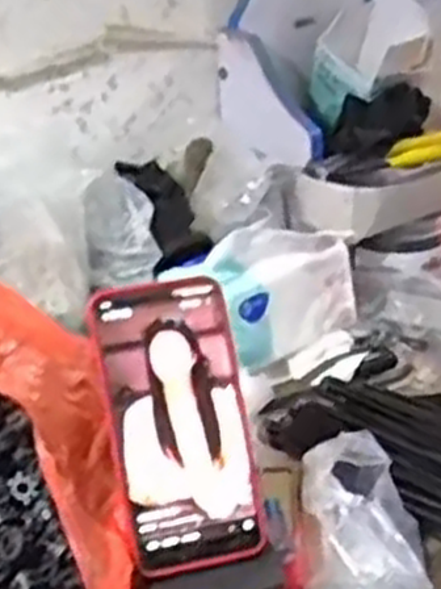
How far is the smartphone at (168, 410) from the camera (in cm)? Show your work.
Opposite edges: (150, 281), (210, 569)
Physical size across the line of sight ≈ 16.9 cm
Apparent size = √((210 − 150)² + (569 − 281)²) = 294 px
Focal length ≈ 1000 px
Distance = focal length × physical size / apparent size = 1000 × 16.9 / 294 = 57.5 cm
